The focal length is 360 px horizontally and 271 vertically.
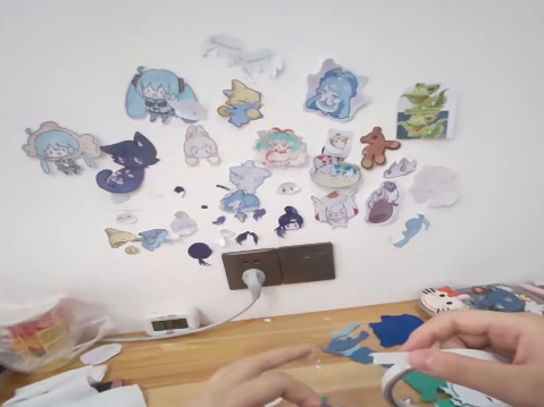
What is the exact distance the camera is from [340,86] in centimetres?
47.7

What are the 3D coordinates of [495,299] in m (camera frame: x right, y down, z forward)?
(0.331, 0.189, 0.495)

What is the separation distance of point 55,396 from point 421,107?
665 millimetres

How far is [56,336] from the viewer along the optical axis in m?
0.503

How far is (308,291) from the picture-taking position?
0.584 metres

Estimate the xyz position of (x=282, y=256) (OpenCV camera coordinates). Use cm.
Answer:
(1.8, 11.0, 54.9)

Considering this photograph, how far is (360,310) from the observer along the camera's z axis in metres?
0.579

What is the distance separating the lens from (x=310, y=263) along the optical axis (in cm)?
55.6

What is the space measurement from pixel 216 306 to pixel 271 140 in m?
0.357

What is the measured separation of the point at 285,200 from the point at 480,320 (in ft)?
1.197

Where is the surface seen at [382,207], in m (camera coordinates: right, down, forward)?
(0.169, 0.009, 0.537)

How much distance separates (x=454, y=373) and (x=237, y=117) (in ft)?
1.417

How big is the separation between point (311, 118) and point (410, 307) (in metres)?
0.426

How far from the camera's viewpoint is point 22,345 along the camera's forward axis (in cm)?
47.9

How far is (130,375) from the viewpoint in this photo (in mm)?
470

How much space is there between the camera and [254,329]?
558mm

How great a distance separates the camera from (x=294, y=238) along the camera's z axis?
21.39 inches

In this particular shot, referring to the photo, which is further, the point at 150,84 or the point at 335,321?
the point at 335,321

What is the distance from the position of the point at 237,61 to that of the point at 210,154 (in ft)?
0.498
